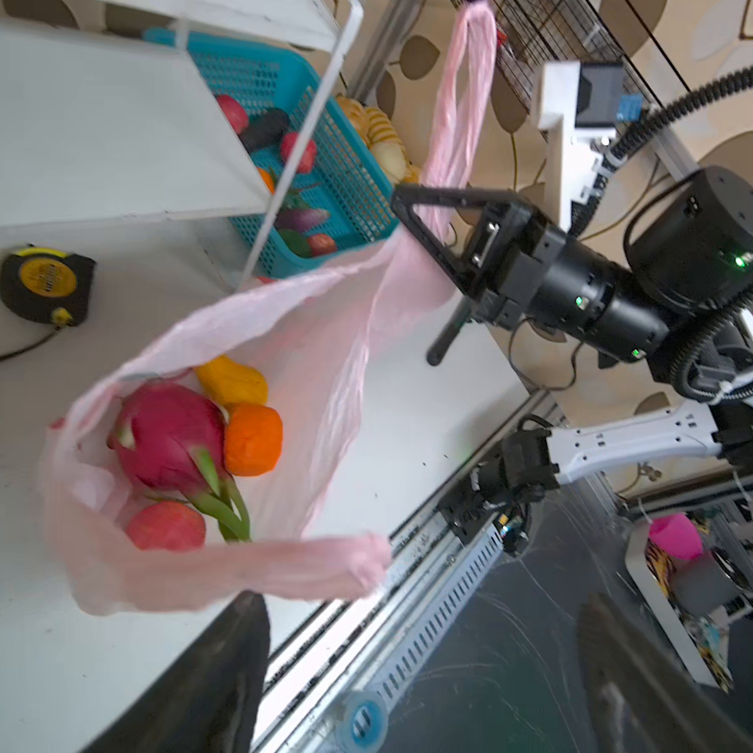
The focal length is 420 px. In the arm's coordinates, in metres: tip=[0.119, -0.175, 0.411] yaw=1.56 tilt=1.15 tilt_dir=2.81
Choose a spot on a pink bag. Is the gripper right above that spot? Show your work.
Pink bag: pixel (373, 307)
Spot straight below the gripper: (151, 663)
Gap right in the picture ≈ 0.040 m
Gap up in the picture ≈ 0.193 m
Picture right, in the arm's axes = (cos(yaw), sin(yaw)) = (cos(1.56), sin(1.56)) = (0.011, 1.000)
Picture up, in the arm's axes = (-sin(yaw), cos(yaw)) = (-1.000, 0.011)
Move = gap right * picture right + gap up * picture up = 0.040 * (0.011, 1.000) + 0.193 * (-1.000, 0.011) = (-0.193, 0.042) m
New position = tip + move = (0.119, -0.175) + (-0.193, 0.042) = (-0.074, -0.133) m
Distance to move = sqrt((-0.193)^2 + 0.042^2) = 0.198 m
Lined up (within 0.02 m)? 0.198 >= 0.02, so no
